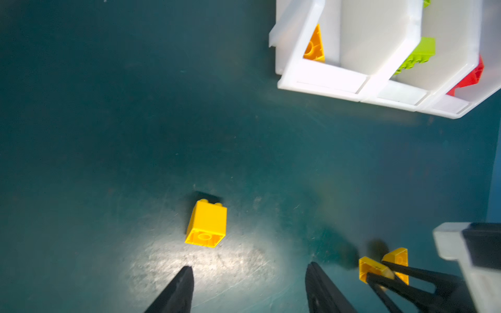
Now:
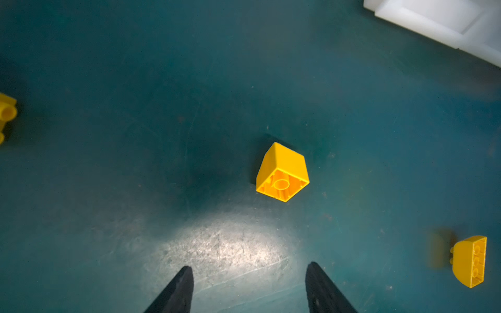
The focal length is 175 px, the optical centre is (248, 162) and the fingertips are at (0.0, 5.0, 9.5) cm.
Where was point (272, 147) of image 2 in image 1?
[196, 206]
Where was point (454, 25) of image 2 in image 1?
[348, 89]
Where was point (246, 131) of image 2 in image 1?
[174, 192]
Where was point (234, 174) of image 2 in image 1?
[166, 229]
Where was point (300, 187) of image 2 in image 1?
[220, 238]
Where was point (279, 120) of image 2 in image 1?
[205, 178]
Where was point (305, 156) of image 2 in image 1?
[230, 205]
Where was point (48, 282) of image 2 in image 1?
out of view
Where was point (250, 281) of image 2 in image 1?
out of view
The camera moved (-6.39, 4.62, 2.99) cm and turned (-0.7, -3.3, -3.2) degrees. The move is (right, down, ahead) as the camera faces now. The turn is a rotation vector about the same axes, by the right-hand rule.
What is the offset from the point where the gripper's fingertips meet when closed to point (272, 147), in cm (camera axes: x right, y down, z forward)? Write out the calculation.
Same point in image 1: (196, 206)
Lens distortion: small
Without the rotation = (196, 206) rotated by (0.7, 3.3, 3.2) degrees = (205, 200)
Parallax in x = 205 - 272 = -67 px
Pixels from centre = 205 - 248 = -43 px
Depth = (focal length * move right - pixels from centre * move ahead) / parallax = (175 * (-6.39) - (-43) * 2.99) / (-67) = (-1118.25 - (-128.57)) / (-67) = -989.68 / (-67) = 14.8 cm
Right of the camera = (x - centre x) * depth / focal length = (272 - 248) * 14.8 / 175 = 2.0 cm
Down from the camera = (y - centre y) * depth / focal length = (147 - 162) * 14.8 / 175 = -1.3 cm
From the fingertips = (right, down, depth) - fingertips = (2.0, -1.3, 14.8) - (0.0, 5.0, 9.5) = (2.0, -6.3, 5.3) cm
Between the fingers? no
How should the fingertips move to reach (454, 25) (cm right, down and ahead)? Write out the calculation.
Same point in image 1: (348, 89)
Lens distortion: small
Without the rotation = (348, 89) rotated by (0.7, 3.3, 3.2) degrees = (367, 90)
Parallax in x = 367 - 454 = -87 px
Pixels from centre = 367 - 248 = 119 px
Depth = (focal length * move right - pixels from centre * move ahead) / parallax = (175 * (-6.39) - 119 * 2.99) / (-87) = (-1118.25 - 355.81) / (-87) = -1474.06 / (-87) = 16.9 cm
Right of the camera: about 19.9 cm
Down from the camera: about -12.4 cm
From the fingertips = (right, down, depth) - fingertips = (19.9, -12.4, 16.9) - (0.0, 5.0, 9.5) = (19.9, -17.4, 7.4) cm
Between the fingers? no
